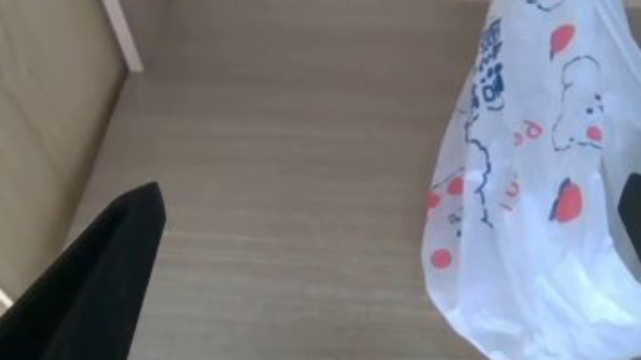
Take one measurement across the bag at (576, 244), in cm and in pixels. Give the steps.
Real size ~ 27.4 cm
Endpoints: (478, 47), (633, 358)
Size in pixels = sqrt((633 - 478)**2 + (358 - 47)**2) = 347 px
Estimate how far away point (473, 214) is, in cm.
45.1
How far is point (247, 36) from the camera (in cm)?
65.6
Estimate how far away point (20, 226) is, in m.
0.48
